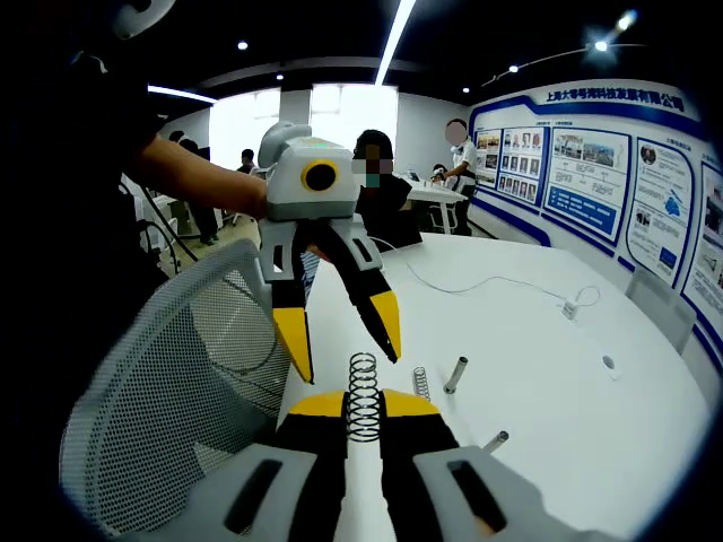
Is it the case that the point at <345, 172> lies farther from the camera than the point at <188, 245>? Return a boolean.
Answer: false
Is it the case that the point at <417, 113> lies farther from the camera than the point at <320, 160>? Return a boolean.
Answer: true
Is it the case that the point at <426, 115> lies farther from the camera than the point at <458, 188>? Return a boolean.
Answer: true
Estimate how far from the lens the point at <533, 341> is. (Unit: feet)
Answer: 1.1
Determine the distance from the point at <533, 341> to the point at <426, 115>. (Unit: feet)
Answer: 15.8
